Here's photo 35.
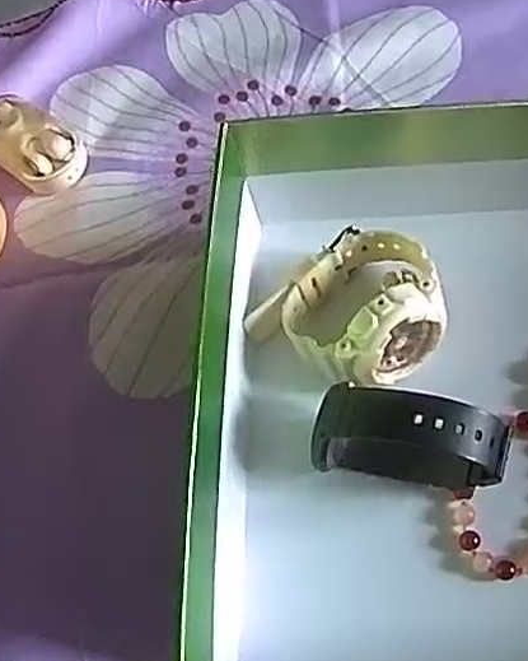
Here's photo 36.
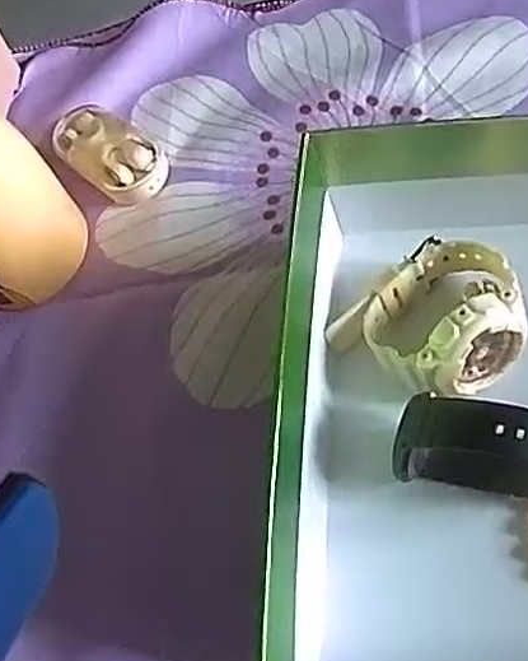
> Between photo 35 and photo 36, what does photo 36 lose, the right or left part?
Right
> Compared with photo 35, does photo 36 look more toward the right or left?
Left
